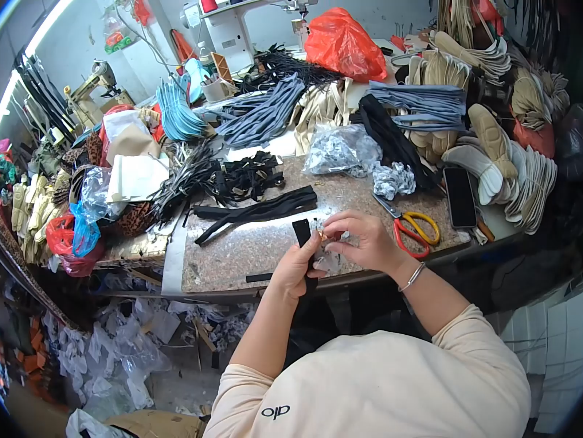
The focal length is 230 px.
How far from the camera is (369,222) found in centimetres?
30.0

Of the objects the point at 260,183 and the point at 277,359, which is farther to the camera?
the point at 260,183

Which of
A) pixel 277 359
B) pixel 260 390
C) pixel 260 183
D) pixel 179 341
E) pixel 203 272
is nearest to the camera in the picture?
pixel 260 390

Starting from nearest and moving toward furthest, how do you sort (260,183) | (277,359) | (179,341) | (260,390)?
1. (260,390)
2. (277,359)
3. (260,183)
4. (179,341)

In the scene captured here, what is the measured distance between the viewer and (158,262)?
57.9 cm

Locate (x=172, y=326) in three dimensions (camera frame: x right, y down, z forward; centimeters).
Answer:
(-72.1, 65.6, 111.2)

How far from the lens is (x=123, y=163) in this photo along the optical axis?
57.0 cm

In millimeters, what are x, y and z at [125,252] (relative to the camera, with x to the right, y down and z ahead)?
(-530, 110, 571)

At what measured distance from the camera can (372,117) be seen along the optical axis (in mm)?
542

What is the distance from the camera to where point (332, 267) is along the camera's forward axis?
0.35 meters

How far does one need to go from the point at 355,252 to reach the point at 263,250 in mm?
231

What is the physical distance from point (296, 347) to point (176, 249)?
0.39 m

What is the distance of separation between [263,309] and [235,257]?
17.4 centimetres

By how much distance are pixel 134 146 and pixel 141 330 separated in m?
1.17

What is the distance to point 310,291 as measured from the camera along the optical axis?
0.57 m

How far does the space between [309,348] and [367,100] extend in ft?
2.10

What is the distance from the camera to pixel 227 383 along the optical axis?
0.922 ft

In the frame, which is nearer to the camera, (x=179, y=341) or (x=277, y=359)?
(x=277, y=359)

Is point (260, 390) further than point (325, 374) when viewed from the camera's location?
Yes

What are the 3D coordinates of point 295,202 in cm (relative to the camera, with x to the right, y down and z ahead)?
(1.0, -3.7, 51.6)

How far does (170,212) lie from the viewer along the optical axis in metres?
0.58

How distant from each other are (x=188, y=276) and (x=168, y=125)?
0.55 metres

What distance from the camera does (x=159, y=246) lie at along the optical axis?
0.56 m
